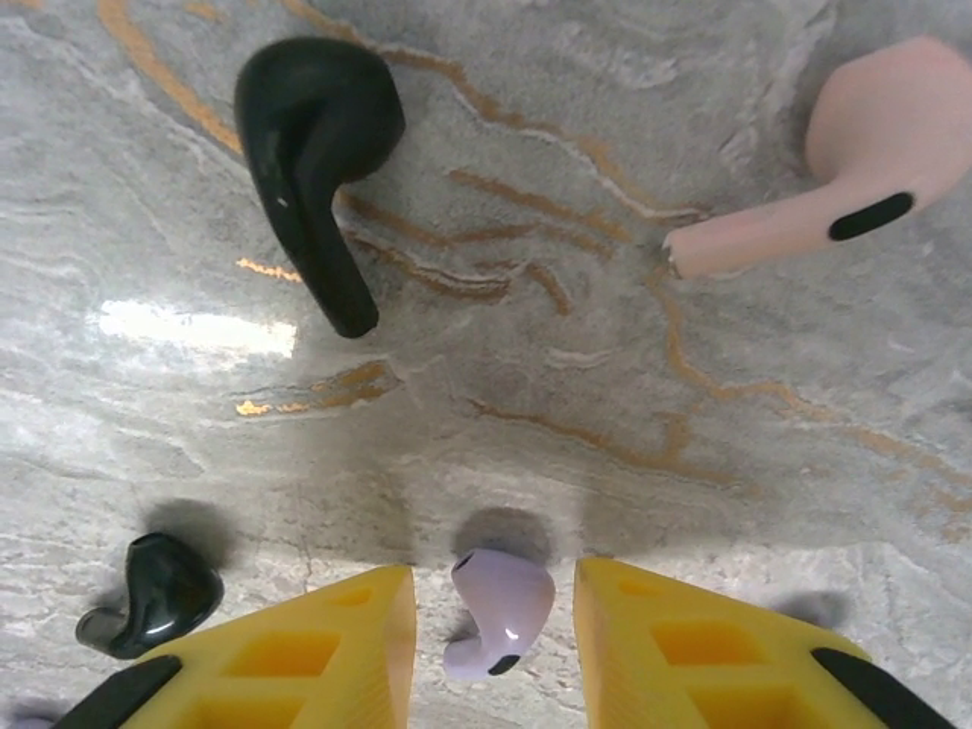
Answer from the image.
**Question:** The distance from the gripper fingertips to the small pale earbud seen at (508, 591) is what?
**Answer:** 0.2 cm

